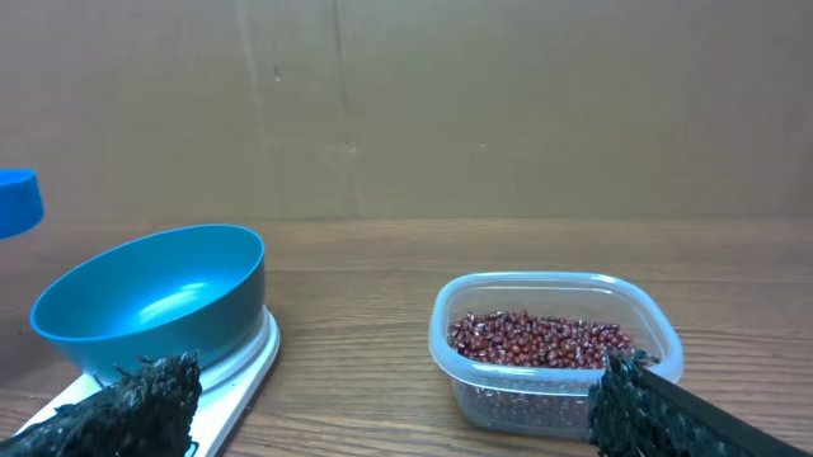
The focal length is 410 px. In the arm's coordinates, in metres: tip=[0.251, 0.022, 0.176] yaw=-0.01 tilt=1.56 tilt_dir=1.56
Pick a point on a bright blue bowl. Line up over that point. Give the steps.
Bright blue bowl: at (161, 298)
Going straight down, the gripper lands: below the image
Gap right in the image ≈ -0.246 m
Gap up in the image ≈ 0.255 m
Image right, in the arm's axes = (cos(yaw), sin(yaw)) = (cos(-0.01), sin(-0.01)) = (1.000, -0.010)
Image up, in the arm's axes = (-sin(yaw), cos(yaw)) = (0.010, 1.000)
Move = gap right × image right + gap up × image up = -0.246 × (1.000, -0.010) + 0.255 × (0.010, 1.000) = (-0.243, 0.257) m
Target = tip + move = (0.251, 0.022) + (-0.243, 0.257) = (0.008, 0.279) m
Distance to move = √((-0.243)² + 0.257²) = 0.354 m
Lined up before moving (within 0.02 m)? 0.354 ≥ 0.02, so no
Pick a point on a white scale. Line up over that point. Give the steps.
White scale: at (233, 378)
Going straight down, the gripper lands: below the image
Gap right in the image ≈ -0.149 m
Gap up in the image ≈ 0.172 m
Image right, in the arm's axes = (cos(yaw), sin(yaw)) = (cos(-0.01), sin(-0.01)) = (1.000, -0.010)
Image up, in the arm's axes = (-sin(yaw), cos(yaw)) = (0.010, 1.000)
Move = gap right × image right + gap up × image up = -0.149 × (1.000, -0.010) + 0.172 × (0.010, 1.000) = (-0.147, 0.173) m
Target = tip + move = (0.251, 0.022) + (-0.147, 0.173) = (0.104, 0.195) m
Distance to move = √((-0.147)² + 0.173²) = 0.227 m
Lined up before moving (within 0.02 m)? 0.227 ≥ 0.02, so no
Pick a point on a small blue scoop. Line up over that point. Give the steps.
Small blue scoop: at (20, 201)
Going straight down, the gripper lands: below the image
Gap right in the image ≈ -0.329 m
Gap up in the image ≈ 0.249 m
Image right, in the arm's axes = (cos(yaw), sin(yaw)) = (cos(-0.01), sin(-0.01)) = (1.000, -0.010)
Image up, in the arm's axes = (-sin(yaw), cos(yaw)) = (0.010, 1.000)
Move = gap right × image right + gap up × image up = -0.329 × (1.000, -0.010) + 0.249 × (0.010, 1.000) = (-0.327, 0.252) m
Target = tip + move = (0.251, 0.022) + (-0.327, 0.252) = (-0.076, 0.274) m
Distance to move = √((-0.327)² + 0.252²) = 0.413 m
Lined up before moving (within 0.02 m)? 0.413 ≥ 0.02, so no
